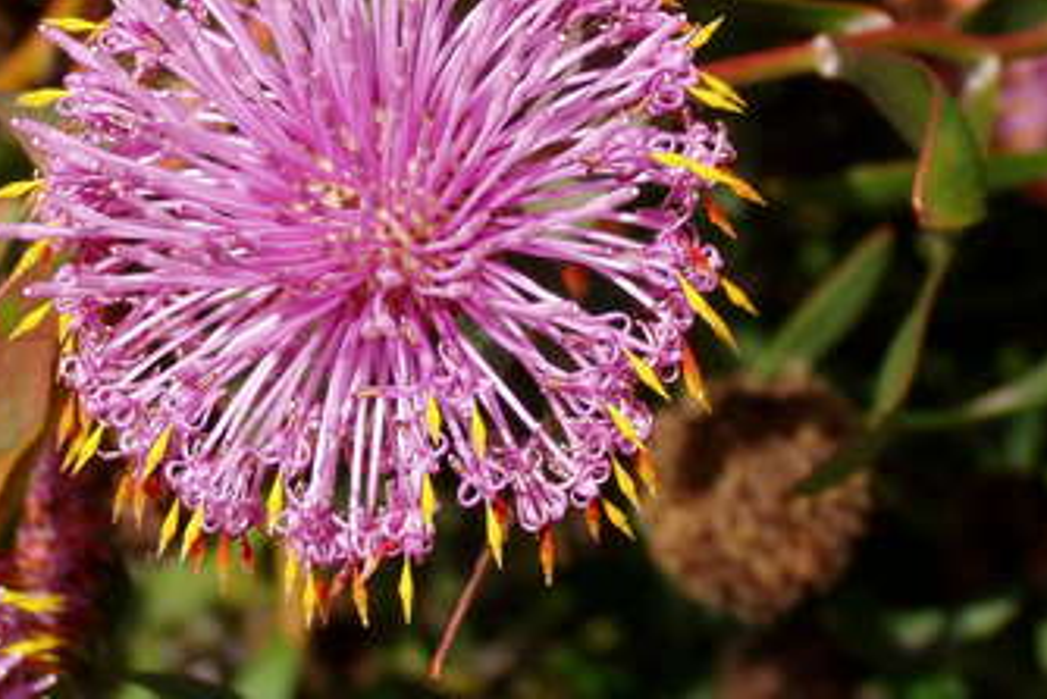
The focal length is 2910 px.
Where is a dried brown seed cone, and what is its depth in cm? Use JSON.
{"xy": [753, 496], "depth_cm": 29.4}
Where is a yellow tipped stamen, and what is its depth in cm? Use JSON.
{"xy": [710, 173], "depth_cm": 22.4}
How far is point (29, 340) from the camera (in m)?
0.239
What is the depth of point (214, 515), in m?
0.228
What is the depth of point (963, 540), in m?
0.326
